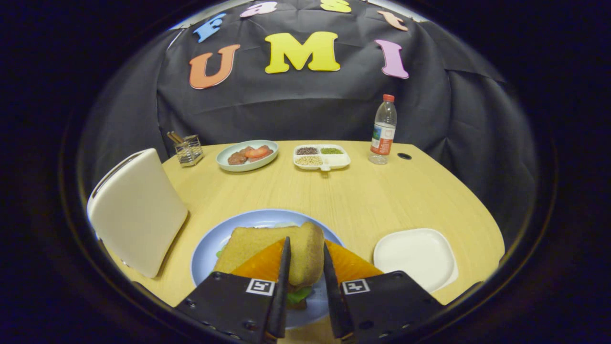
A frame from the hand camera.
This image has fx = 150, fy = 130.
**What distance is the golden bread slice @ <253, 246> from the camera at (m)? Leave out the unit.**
0.130

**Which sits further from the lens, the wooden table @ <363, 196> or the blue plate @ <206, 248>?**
wooden table

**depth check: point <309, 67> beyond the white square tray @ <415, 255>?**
yep

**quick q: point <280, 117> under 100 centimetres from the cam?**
yep

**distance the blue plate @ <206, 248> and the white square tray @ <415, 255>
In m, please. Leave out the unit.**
0.301

